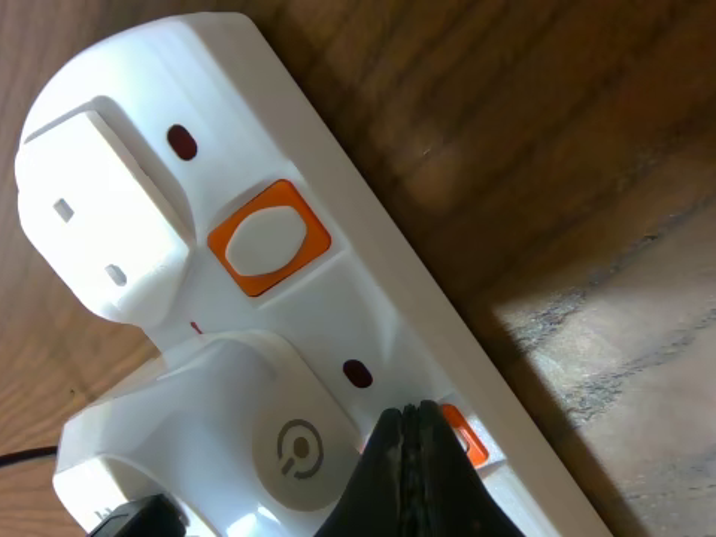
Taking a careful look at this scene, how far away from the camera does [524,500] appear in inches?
3.85

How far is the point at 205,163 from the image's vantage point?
91mm

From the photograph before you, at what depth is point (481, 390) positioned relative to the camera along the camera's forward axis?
100 mm

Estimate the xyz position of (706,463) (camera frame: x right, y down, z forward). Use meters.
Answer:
(0.073, 0.041, 0.096)

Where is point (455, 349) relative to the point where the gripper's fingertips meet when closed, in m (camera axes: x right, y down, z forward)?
(0.014, -0.017, 0.005)

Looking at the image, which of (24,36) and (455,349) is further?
(24,36)

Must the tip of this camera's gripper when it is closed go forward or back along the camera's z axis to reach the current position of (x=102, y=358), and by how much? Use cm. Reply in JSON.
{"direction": "forward", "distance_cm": 10.5}

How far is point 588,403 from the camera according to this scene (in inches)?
4.04

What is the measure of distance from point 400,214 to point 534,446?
0.060 m

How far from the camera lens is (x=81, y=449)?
0.092 meters

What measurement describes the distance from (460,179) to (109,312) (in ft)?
0.290

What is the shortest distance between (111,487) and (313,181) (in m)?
0.064

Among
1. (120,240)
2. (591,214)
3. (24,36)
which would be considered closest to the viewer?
(591,214)

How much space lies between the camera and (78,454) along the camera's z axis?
92 mm

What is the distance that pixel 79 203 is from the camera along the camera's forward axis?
0.342 feet

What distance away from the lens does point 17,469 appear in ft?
1.082

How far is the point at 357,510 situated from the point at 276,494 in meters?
0.018

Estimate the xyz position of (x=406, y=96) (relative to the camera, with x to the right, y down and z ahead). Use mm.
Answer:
(9, -33, 91)

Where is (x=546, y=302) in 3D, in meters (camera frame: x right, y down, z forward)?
(0.039, 0.007, 0.096)

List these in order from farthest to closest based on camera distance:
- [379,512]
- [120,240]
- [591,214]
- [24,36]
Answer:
[24,36] → [120,240] → [591,214] → [379,512]

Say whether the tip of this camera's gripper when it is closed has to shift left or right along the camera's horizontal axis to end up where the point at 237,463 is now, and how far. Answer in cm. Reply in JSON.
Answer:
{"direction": "left", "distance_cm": 2.4}

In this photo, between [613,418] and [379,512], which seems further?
[613,418]

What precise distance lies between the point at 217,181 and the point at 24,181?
2.00 inches

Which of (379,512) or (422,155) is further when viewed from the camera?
(422,155)

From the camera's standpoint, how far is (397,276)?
0.315 feet

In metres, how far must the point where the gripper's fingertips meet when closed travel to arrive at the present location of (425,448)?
0.020
